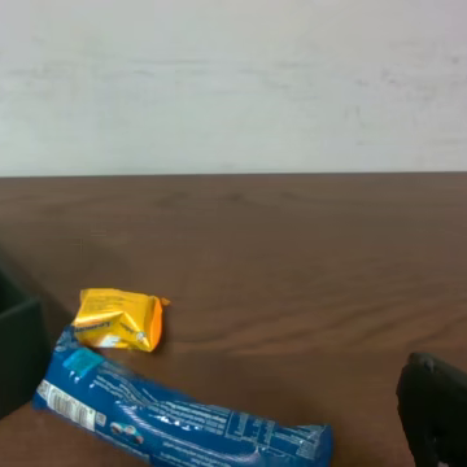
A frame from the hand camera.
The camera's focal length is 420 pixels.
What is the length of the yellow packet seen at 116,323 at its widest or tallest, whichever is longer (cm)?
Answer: Best guess, 6 cm.
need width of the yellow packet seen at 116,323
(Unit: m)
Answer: Around 0.04 m, I'd say.
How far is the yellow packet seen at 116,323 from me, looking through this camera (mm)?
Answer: Roughly 308 mm from the viewpoint.
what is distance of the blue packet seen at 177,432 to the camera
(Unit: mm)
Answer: 222 mm.
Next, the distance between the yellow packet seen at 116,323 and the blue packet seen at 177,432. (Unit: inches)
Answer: Somewhere around 4 in.
